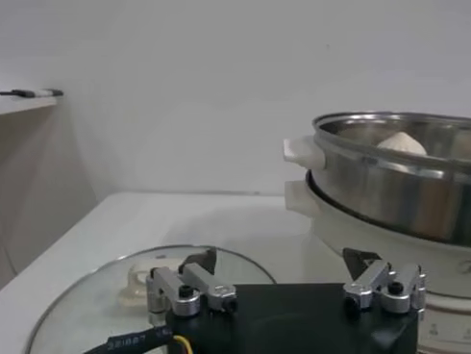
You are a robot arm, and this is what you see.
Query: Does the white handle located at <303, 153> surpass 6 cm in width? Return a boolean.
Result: False
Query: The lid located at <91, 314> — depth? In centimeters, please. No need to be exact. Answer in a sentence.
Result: It's 38 cm away.
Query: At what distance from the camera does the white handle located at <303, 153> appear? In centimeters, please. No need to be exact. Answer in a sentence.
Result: It's about 36 cm away.
